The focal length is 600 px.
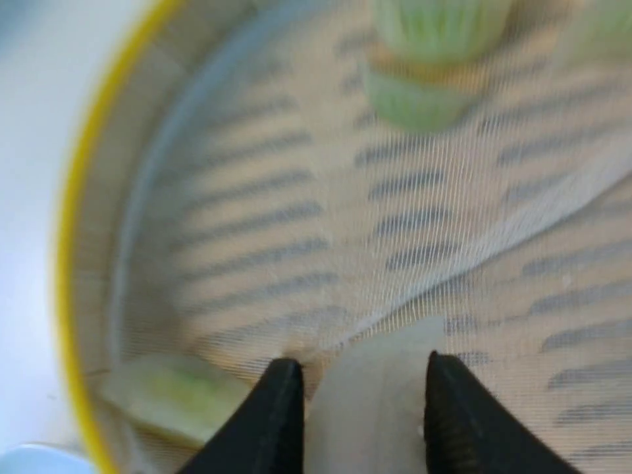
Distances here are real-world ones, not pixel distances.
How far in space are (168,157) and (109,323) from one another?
0.071 m

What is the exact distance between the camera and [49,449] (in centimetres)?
27.1

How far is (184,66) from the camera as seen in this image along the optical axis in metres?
0.232

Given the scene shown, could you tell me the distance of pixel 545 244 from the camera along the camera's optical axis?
22.4 centimetres

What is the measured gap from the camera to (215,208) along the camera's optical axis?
0.252 m

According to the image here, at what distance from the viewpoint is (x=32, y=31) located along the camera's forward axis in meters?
0.304

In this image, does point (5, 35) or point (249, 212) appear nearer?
point (249, 212)

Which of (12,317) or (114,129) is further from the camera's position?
(12,317)

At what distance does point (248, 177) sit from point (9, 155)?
137 mm

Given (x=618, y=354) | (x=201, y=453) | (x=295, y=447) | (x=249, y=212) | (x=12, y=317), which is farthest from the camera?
(x=12, y=317)

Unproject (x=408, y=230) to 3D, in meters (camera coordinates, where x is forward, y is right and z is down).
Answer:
(0.235, 0.037, -0.003)

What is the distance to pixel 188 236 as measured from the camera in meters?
0.254

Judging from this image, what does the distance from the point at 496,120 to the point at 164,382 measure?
164mm

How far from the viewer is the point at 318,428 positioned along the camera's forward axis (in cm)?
12.1

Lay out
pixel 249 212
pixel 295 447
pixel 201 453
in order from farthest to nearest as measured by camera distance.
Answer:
pixel 249 212 → pixel 295 447 → pixel 201 453

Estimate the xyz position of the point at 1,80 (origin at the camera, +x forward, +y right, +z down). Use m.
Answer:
(0.307, -0.156, -0.078)

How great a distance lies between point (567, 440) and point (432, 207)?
10.3 cm

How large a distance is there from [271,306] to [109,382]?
2.64 inches

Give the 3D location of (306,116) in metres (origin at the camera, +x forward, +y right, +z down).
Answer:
(0.244, -0.004, -0.049)

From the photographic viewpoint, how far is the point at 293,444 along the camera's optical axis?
0.099m

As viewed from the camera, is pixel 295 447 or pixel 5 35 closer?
pixel 295 447

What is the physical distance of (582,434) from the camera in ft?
0.728

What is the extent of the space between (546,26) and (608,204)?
0.069 meters
